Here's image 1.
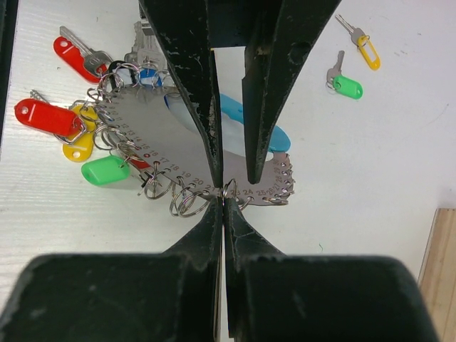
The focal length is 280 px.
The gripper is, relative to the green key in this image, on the right.
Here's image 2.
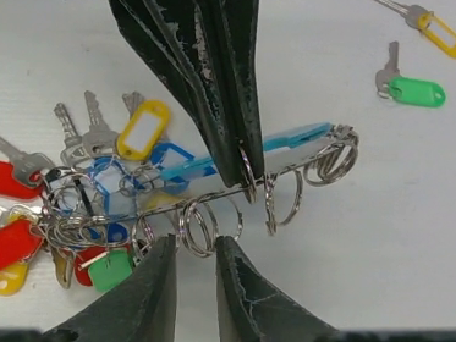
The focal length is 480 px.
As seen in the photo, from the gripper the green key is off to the right.
